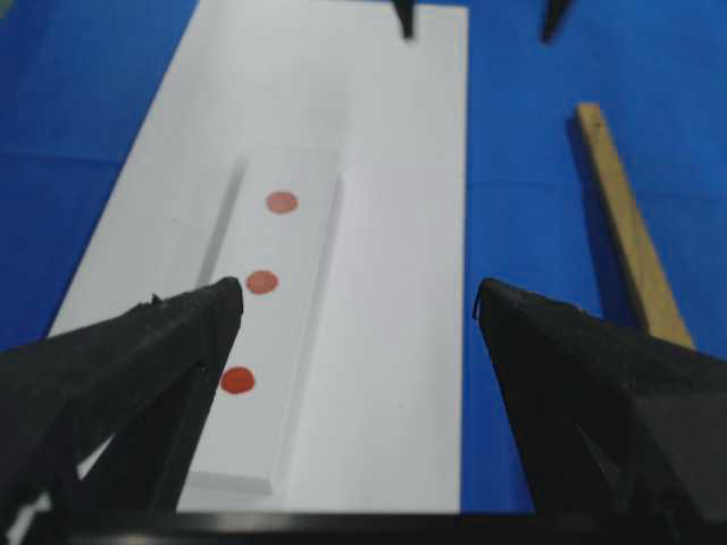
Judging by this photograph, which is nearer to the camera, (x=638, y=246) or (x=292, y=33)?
(x=638, y=246)

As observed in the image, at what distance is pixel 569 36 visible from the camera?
1.842ft

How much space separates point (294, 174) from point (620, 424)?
13.87 inches

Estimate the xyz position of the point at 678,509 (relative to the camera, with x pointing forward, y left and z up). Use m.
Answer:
(0.085, -0.039, -0.029)

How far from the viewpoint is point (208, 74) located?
0.529 meters

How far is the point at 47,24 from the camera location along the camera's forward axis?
57.7 cm

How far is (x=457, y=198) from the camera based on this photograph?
44.6cm

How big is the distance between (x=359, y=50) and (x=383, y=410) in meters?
0.304

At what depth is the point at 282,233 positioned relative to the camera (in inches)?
15.71

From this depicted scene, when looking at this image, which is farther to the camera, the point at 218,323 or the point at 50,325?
the point at 50,325

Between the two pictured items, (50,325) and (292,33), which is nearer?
(50,325)

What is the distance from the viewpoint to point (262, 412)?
1.086 feet

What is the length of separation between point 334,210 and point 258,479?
0.180 metres

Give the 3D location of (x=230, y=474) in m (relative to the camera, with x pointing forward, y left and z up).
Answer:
(0.314, 0.053, -0.089)

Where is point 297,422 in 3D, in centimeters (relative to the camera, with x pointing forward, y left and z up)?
(34.9, 2.6, -7.4)

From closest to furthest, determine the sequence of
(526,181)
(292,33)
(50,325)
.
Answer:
(50,325) < (526,181) < (292,33)

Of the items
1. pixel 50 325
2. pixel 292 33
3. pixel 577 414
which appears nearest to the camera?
pixel 577 414

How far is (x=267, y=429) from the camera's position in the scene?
1.070 ft

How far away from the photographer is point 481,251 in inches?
16.64

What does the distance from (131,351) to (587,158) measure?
1.368ft

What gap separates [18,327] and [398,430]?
0.212 m

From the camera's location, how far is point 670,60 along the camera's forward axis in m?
0.542

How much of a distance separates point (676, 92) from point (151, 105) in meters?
0.375
